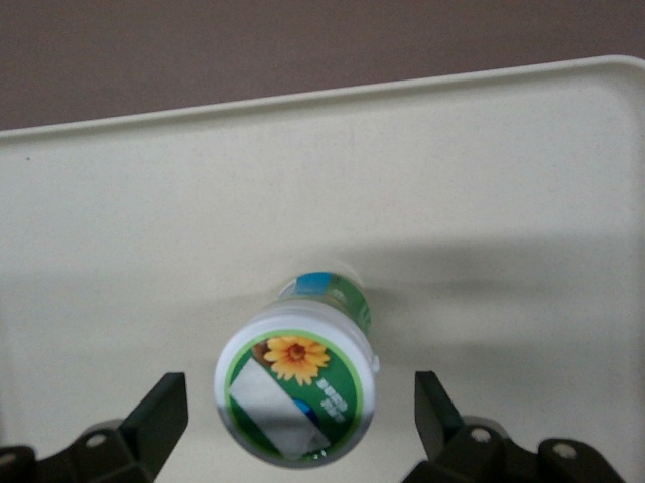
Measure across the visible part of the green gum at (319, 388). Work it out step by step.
Real size ≈ 5.3 cm
Opposite edges: (254, 318), (362, 435)
Apparent size = √((362 - 254)² + (435 - 318)²) = 159 px
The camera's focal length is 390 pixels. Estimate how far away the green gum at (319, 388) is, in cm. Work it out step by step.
Distance = focal length · real size / apparent size = 390 · 5.3 / 159 = 13.0 cm
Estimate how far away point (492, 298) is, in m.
0.200
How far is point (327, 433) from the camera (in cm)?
12.8
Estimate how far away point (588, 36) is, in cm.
18.3
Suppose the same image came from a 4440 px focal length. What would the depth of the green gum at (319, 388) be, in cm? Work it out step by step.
Distance = focal length · real size / apparent size = 4440 · 5.3 / 159 = 148.0 cm
